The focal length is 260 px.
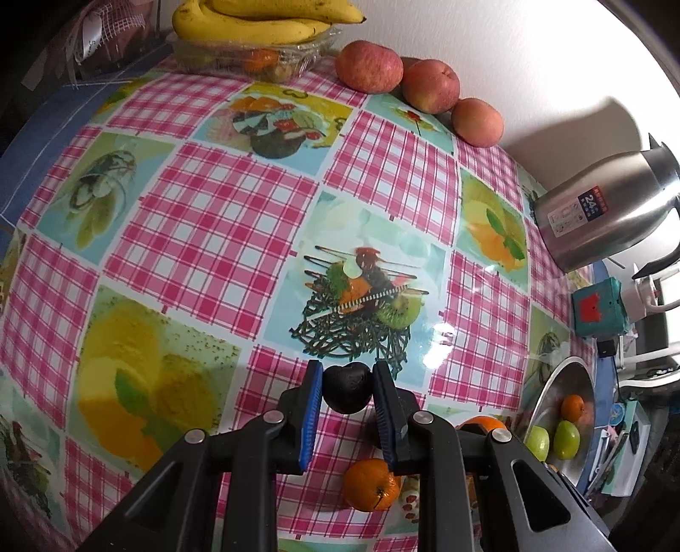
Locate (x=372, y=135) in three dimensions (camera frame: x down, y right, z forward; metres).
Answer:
(-0.154, 0.026, 0.211)

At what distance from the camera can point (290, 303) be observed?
0.16 m

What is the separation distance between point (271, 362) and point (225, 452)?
83 millimetres

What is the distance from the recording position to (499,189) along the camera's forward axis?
0.27 metres

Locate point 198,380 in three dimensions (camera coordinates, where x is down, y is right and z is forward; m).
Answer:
(0.047, -0.085, 0.130)

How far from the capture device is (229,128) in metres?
0.17

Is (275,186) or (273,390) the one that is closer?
(273,390)

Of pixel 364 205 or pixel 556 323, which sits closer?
pixel 364 205

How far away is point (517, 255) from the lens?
0.24 m

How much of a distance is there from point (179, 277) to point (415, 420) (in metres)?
0.15

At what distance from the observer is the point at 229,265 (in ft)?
0.49

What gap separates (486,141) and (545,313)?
22.6 centimetres

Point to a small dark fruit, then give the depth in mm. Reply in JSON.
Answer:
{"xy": [347, 393], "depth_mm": 115}

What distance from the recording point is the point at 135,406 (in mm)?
112

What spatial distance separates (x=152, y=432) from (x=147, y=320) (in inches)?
2.76

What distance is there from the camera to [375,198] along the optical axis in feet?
0.64

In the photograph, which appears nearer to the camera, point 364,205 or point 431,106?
point 364,205

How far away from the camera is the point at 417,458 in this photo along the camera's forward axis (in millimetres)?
63
